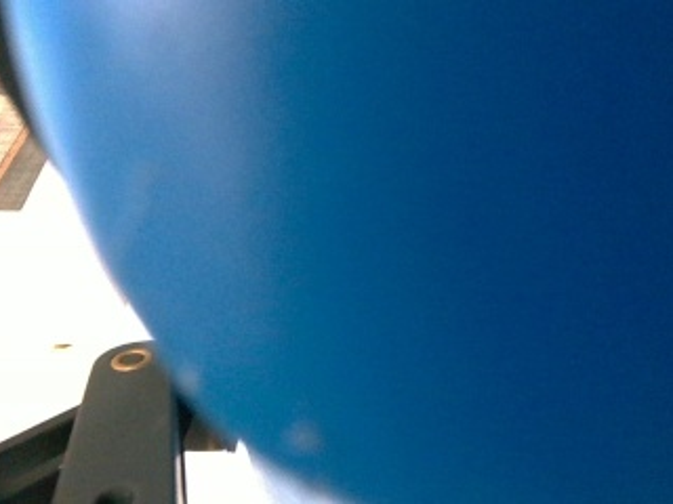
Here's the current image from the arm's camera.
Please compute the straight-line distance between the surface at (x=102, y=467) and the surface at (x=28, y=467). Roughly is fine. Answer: Roughly 2 cm.
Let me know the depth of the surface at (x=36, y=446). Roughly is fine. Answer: Depth: 7 cm.
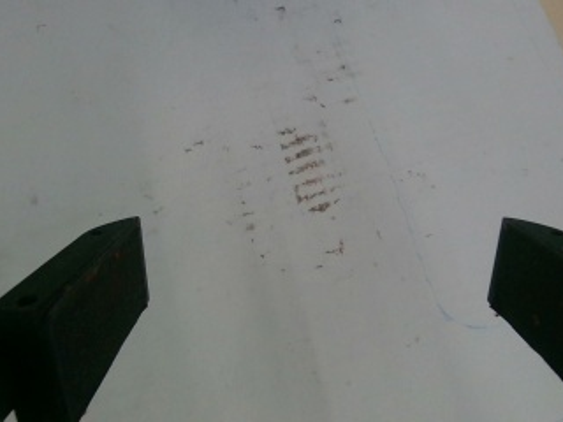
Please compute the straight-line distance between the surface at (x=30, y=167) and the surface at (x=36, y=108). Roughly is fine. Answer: Roughly 5 cm.
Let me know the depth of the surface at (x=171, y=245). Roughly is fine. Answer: Depth: 27 cm.
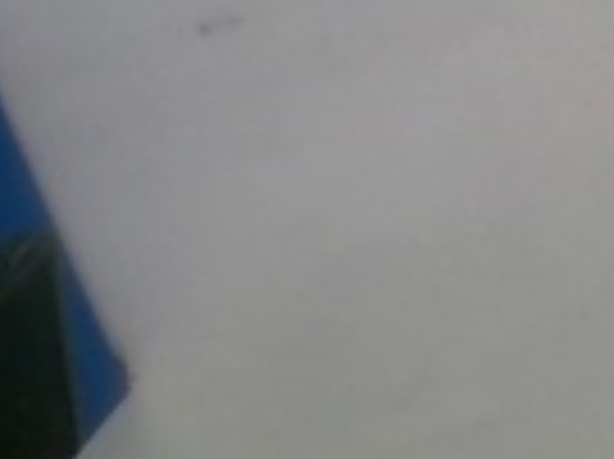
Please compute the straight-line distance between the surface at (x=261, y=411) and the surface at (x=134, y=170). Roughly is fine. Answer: Roughly 7 cm.
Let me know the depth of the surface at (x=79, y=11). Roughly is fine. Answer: Depth: 25 cm.
